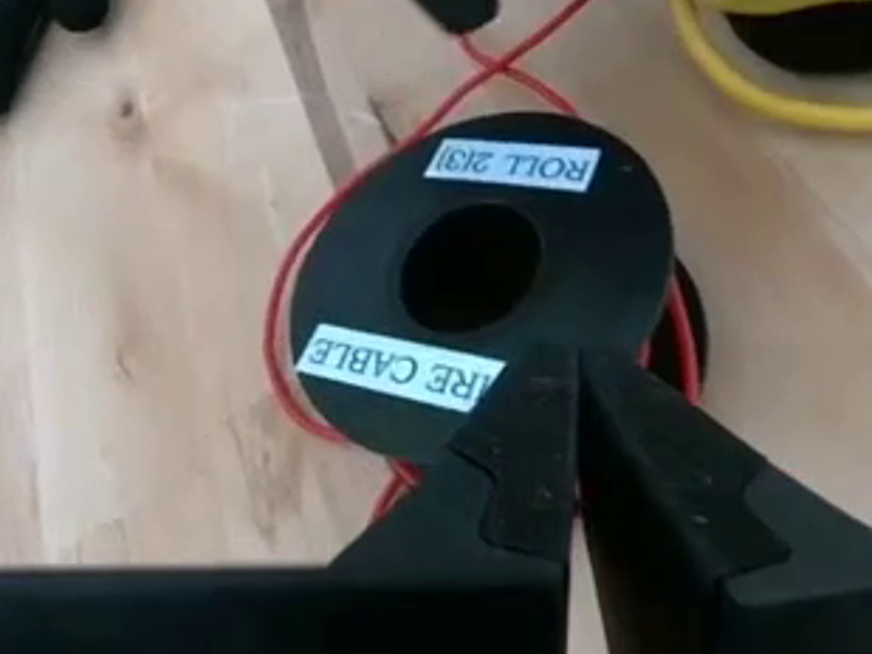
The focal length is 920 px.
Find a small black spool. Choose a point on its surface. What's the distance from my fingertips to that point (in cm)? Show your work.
Where the fingertips would meet: at (578, 374), depth ≈ 10.9 cm
Small black spool: at (495, 246), depth ≈ 16.1 cm
Forward = object depth - fingertip depth = 16.1 - 10.9 = 5.2 cm
Right of the fingertips ≈ -1.0 cm
Down from the fingertips ≈ -1.4 cm
Straight-line distance = √(forward² + right² + down²) = √(5.2² + (-1.0)² + (-1.4)²) = 5.5 cm
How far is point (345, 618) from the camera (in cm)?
3.5
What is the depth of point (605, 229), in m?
0.15
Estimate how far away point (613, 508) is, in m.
0.08
